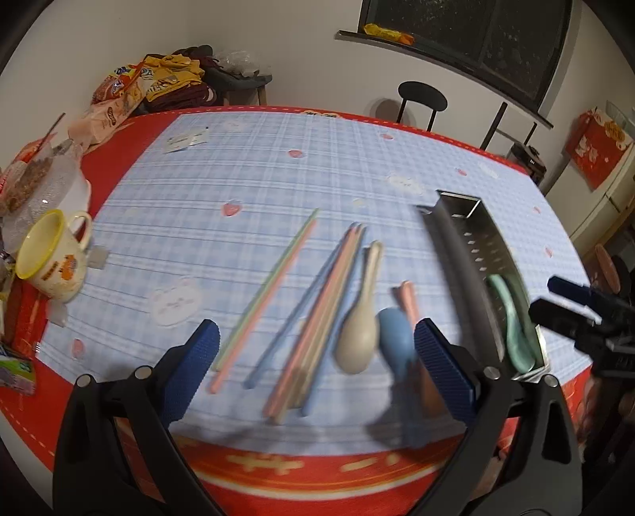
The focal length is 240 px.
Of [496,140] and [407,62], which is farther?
[496,140]

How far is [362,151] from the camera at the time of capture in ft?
1.38

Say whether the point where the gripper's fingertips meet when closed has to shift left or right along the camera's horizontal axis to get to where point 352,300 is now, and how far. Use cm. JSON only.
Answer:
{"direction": "right", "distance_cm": 3.6}

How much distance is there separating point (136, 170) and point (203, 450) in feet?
1.43

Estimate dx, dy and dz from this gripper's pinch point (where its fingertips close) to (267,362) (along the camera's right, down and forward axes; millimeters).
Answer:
(-44, 62, 69)

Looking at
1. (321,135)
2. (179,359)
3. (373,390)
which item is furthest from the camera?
(321,135)

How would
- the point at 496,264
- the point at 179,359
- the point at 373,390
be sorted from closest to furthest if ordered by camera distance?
the point at 179,359 < the point at 373,390 < the point at 496,264

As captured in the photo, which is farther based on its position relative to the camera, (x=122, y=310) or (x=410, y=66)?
(x=410, y=66)

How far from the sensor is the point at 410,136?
50.0cm

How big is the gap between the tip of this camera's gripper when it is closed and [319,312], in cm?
10.3

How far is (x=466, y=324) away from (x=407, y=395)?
0.12 meters

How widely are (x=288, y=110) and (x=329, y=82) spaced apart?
0.76 metres

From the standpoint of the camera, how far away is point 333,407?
0.18 metres

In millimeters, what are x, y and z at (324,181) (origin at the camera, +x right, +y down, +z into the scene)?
(11, -108, 351)

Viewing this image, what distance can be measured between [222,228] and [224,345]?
0.467ft

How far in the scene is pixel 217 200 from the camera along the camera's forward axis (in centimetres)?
30.7

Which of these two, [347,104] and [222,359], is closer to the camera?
[222,359]

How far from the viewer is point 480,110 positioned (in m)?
1.03

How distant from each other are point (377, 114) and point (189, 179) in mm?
1184

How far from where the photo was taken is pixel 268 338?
21.4 centimetres

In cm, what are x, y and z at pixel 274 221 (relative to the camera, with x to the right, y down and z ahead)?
(-5.4, -4.1, 29.6)

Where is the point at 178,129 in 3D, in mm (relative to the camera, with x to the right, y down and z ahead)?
(-302, -272, 418)

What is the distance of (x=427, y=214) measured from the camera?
1.122 ft

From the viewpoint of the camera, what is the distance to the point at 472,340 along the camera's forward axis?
0.23 metres

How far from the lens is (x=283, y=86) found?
3.377 feet

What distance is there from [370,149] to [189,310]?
15.98 inches

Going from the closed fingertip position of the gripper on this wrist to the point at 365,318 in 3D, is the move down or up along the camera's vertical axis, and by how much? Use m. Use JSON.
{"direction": "down", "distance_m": 0.025}
